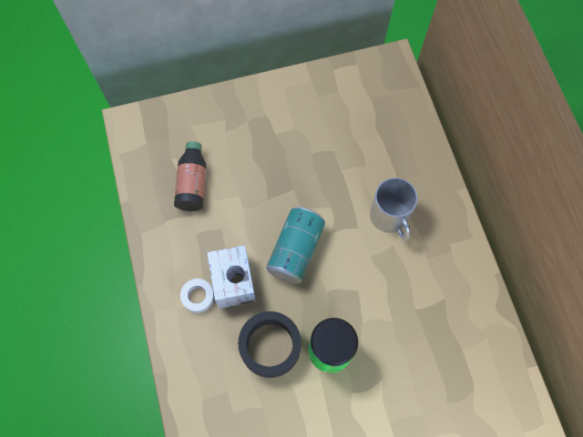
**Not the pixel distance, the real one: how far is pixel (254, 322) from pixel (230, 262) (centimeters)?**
10.7

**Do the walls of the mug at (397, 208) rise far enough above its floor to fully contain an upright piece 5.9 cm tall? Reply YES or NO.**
YES.

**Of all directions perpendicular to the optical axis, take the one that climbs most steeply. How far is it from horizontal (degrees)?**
20

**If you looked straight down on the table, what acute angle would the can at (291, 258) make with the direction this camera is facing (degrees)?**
21

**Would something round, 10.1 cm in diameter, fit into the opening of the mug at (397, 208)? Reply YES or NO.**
NO.

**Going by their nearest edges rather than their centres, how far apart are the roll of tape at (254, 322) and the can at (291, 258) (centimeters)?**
6.2

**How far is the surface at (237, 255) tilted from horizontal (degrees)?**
0

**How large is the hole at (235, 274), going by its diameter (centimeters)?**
3.1

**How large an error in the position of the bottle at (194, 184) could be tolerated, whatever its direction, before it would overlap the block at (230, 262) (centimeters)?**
10.0

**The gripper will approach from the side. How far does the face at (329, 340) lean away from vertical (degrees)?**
90

